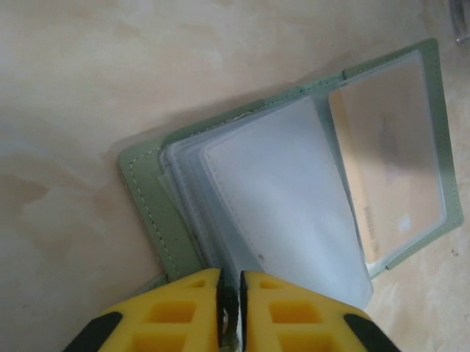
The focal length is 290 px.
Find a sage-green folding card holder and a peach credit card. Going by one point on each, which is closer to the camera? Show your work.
Sage-green folding card holder: at (173, 240), depth ≈ 9.5 cm
Peach credit card: at (380, 108), depth ≈ 15.9 cm
Comparison: 9.5 < 15.9
Closer to the camera: sage-green folding card holder
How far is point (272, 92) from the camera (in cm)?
11.9
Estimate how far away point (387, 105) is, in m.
0.16
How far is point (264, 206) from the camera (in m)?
0.11
